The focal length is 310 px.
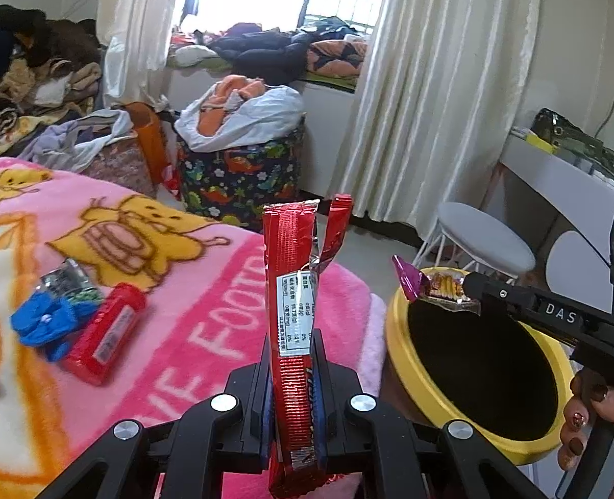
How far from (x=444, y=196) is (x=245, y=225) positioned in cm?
85.9

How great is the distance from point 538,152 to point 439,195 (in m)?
0.52

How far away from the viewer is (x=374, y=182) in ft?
4.41

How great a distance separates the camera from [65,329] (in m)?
0.18

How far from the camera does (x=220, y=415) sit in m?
0.07

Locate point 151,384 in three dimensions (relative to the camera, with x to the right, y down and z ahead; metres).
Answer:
(-0.116, 0.101, 0.199)

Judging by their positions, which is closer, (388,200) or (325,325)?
(325,325)

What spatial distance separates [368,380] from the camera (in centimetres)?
27.4

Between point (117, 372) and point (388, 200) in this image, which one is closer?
point (117, 372)

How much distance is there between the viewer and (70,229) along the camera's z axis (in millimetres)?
311

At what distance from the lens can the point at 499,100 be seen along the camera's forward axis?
40.19 inches

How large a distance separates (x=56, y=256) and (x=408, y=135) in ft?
4.23

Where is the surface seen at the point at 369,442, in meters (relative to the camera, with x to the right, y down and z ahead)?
(0.015, 0.045, 0.062)

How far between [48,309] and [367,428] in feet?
0.85

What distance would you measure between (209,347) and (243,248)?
5.88 inches

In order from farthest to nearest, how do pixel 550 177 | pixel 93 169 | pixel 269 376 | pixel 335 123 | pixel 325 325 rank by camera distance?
pixel 335 123 > pixel 93 169 > pixel 550 177 > pixel 325 325 > pixel 269 376

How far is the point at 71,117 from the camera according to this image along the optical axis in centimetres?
117.6

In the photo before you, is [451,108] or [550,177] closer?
[550,177]

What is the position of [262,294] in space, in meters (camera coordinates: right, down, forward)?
(-0.045, 0.046, 0.315)

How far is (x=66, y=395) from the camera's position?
162 millimetres

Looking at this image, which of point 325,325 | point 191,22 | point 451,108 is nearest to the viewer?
point 325,325

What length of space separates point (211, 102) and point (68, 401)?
3.755 ft

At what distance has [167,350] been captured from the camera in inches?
9.04
